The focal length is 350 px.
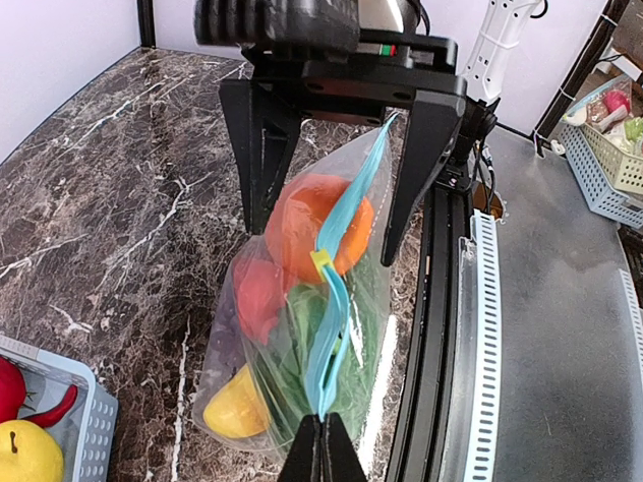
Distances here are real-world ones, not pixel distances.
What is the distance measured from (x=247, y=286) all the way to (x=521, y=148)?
0.737 m

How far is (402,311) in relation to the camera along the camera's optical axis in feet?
1.310

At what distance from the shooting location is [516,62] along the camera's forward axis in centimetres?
60.3

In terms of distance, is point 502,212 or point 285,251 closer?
point 285,251

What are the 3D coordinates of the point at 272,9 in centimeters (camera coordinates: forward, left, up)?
(7.0, 1.1, 5.5)

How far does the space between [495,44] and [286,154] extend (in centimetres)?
37.7

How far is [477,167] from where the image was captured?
535mm

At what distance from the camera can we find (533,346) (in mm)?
396

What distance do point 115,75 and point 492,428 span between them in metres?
0.898

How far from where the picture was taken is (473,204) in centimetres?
53.5

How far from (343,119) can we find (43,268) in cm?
40.4

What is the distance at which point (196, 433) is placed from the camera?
0.283 m

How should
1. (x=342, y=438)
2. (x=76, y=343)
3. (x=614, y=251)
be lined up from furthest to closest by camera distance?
1. (x=614, y=251)
2. (x=76, y=343)
3. (x=342, y=438)

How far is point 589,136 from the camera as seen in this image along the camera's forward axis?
609 mm

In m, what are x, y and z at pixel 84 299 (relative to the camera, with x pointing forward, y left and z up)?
(0.333, 0.271, -0.067)

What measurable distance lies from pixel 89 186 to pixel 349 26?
479 millimetres

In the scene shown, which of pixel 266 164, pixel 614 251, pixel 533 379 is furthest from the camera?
pixel 614 251

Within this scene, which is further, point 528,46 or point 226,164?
point 528,46

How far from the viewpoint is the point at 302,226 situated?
0.638 ft

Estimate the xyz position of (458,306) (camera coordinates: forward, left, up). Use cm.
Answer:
(41.3, -17.3, -8.2)

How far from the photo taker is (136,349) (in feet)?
1.040

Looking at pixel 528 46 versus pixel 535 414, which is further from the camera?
pixel 528 46

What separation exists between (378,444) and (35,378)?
369mm
